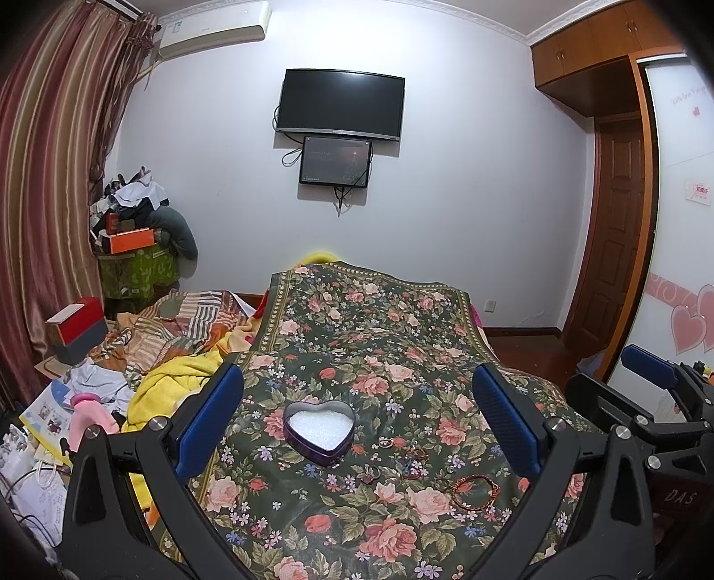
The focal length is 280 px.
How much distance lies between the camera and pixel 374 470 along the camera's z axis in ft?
0.98

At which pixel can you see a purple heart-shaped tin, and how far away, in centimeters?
(319, 431), 33.1 centimeters

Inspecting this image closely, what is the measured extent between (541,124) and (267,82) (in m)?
1.98

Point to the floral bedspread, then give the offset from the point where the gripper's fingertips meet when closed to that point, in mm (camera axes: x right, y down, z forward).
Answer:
(371, 339), offset (30, 92, 524)

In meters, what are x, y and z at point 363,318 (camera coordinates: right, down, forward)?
(0.015, 0.094, 0.834)

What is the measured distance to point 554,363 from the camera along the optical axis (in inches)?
63.72

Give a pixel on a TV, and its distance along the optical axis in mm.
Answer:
[340,104], 1348 mm

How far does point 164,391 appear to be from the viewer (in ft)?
1.33

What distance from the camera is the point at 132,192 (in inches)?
44.63

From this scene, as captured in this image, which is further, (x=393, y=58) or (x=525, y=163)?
(x=525, y=163)

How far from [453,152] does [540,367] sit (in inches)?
62.70

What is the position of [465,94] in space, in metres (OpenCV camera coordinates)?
(0.715, -1.291, 1.404)

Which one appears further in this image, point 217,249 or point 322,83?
point 217,249

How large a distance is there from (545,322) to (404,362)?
2.15 meters

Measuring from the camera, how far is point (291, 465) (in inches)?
11.28

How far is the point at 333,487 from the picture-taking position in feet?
0.87

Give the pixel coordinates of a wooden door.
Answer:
[620, 250]

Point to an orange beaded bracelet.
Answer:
(474, 491)

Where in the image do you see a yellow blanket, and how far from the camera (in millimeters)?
(170, 384), 428 millimeters

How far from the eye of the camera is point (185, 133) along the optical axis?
135.5 centimetres

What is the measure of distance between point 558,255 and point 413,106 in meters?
1.61

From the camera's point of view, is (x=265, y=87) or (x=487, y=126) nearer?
(x=265, y=87)

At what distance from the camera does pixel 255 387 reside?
0.41 meters
